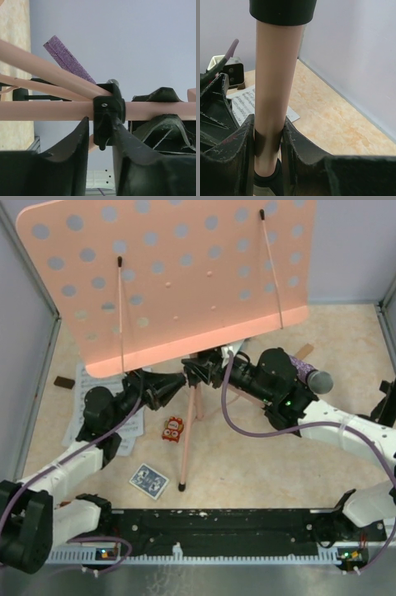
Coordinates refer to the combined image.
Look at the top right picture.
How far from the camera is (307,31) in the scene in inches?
30.93

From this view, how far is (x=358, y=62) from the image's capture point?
637 mm

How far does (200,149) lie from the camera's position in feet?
0.620

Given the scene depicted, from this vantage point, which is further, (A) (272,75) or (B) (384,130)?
(B) (384,130)

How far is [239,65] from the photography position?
27.9cm

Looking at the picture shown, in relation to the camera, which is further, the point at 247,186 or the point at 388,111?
the point at 388,111

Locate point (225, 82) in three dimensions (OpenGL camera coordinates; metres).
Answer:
(-0.095, 0.020, -0.220)

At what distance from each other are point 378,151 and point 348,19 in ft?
1.411

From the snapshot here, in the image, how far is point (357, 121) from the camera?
612 millimetres

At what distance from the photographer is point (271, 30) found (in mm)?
69

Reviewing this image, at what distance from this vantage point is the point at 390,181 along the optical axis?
1.32 inches

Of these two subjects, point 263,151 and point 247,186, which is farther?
point 263,151

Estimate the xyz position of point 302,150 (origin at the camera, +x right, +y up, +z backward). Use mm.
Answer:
(2, -25, -85)

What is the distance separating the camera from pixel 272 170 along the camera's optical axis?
14.1cm

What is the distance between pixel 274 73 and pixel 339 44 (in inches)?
25.28

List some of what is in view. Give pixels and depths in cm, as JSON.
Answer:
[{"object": "pole", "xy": [274, 81], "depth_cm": 8.5}]

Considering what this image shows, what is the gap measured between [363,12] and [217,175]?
0.641 metres

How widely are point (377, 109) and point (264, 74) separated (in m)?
0.615
